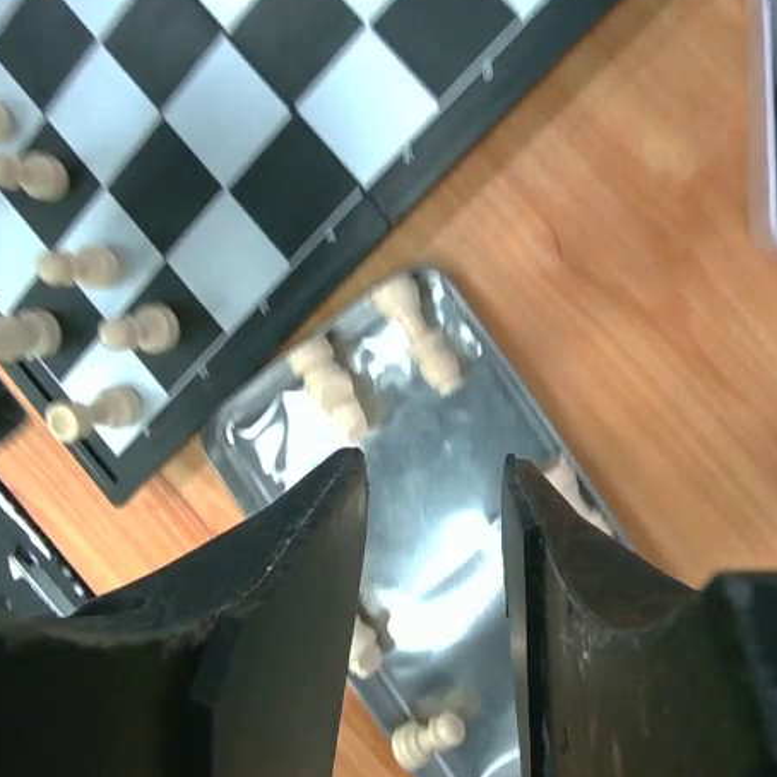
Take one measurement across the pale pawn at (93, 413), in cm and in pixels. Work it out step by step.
Physical span ≈ 3.3 cm
Edge pixels: (49, 426), (141, 400)
Span in pixels = √((141 - 49)² + (426 - 400)²) = 96 px
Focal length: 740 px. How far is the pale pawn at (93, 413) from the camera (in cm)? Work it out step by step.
Depth = focal length · physical span / span in pixels = 740 · 3.3 / 96 = 25.4 cm
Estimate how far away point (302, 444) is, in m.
0.281
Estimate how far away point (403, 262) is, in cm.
26.2
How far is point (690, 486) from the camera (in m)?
0.248
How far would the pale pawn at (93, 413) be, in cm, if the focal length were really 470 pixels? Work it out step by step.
Depth = focal length · physical span / span in pixels = 470 · 3.3 / 96 = 16.2 cm
